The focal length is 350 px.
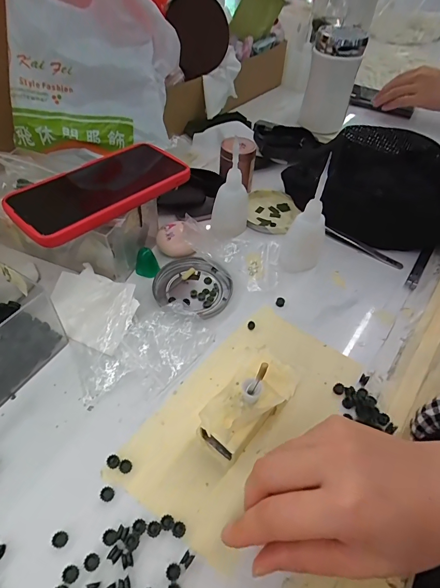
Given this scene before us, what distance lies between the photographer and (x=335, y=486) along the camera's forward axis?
0.17 m

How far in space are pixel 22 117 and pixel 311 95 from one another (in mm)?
482

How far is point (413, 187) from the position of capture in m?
0.36

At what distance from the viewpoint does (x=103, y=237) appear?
0.31 metres

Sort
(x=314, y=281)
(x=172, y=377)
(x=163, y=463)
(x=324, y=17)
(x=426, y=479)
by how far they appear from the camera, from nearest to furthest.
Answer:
(x=426, y=479), (x=163, y=463), (x=172, y=377), (x=314, y=281), (x=324, y=17)

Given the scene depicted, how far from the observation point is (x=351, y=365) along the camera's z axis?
1.018 ft

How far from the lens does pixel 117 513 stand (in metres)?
0.23

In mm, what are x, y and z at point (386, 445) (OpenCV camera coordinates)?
(99, 90, 206)

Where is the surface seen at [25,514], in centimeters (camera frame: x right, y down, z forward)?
(-12.9, 14.6, 22.9)

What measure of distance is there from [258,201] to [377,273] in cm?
17.6

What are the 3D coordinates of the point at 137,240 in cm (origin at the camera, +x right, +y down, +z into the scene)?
(-8.7, -5.6, 36.8)

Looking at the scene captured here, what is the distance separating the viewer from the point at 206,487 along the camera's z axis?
0.24m

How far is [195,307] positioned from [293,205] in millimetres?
206

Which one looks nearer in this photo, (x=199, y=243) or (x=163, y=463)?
(x=163, y=463)

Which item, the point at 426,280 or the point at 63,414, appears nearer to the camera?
the point at 63,414

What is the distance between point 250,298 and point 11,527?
0.841ft

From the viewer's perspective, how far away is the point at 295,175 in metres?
0.44

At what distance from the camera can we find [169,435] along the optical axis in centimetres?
26.5

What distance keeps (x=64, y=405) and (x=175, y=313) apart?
11.7cm

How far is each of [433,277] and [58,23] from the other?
50.0 centimetres

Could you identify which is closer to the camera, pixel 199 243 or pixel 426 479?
pixel 426 479

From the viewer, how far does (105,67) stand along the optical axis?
0.41 meters

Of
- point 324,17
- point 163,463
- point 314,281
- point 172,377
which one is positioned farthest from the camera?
point 324,17
